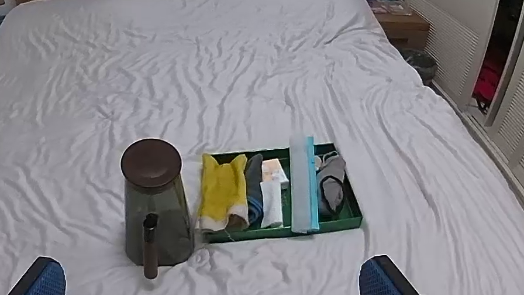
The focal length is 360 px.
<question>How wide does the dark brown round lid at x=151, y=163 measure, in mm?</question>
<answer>85 mm</answer>
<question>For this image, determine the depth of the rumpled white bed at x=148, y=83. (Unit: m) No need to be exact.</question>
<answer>1.08 m</answer>
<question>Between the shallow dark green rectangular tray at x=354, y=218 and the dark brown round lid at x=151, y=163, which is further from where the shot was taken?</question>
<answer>The shallow dark green rectangular tray</answer>
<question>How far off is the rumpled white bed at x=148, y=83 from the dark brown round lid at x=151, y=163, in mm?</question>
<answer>618 mm</answer>
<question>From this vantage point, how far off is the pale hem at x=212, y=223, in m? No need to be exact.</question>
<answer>0.64 m</answer>
